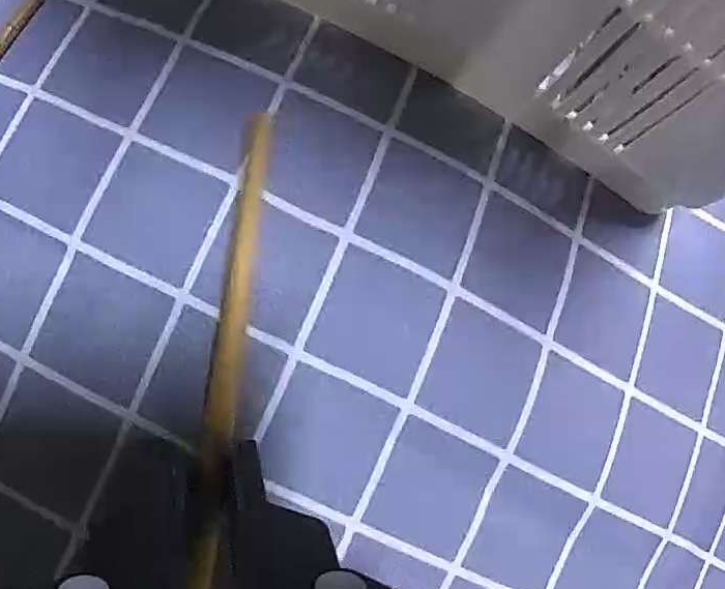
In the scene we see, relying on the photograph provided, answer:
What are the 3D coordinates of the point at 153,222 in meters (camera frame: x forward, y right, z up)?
(0.129, -0.044, 0.016)

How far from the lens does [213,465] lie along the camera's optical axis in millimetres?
123

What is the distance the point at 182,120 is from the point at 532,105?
0.079m

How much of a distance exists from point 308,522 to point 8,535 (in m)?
0.068

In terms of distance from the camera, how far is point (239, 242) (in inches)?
5.21

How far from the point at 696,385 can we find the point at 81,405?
0.151 m

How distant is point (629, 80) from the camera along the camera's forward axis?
0.112 metres

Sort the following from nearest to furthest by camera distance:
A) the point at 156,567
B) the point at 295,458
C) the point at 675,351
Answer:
1. the point at 156,567
2. the point at 295,458
3. the point at 675,351

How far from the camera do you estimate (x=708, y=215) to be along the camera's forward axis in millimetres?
161

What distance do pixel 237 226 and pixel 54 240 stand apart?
0.040 meters

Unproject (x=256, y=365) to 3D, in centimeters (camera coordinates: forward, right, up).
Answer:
(12.9, -2.2, -1.5)

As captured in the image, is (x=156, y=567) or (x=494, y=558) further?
(x=494, y=558)

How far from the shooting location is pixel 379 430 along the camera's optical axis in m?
0.133

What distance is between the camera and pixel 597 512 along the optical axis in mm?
141

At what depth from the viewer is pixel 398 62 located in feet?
0.483

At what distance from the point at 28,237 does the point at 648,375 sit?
150 mm

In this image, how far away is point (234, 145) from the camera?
0.445 feet

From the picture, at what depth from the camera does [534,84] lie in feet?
0.426

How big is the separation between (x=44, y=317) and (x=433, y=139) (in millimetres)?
96

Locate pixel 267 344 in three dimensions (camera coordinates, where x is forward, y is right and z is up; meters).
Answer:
(0.130, -0.019, -0.010)

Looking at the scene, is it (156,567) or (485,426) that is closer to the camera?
(156,567)

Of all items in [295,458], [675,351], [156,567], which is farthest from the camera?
[675,351]

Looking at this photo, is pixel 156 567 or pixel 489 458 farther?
pixel 489 458
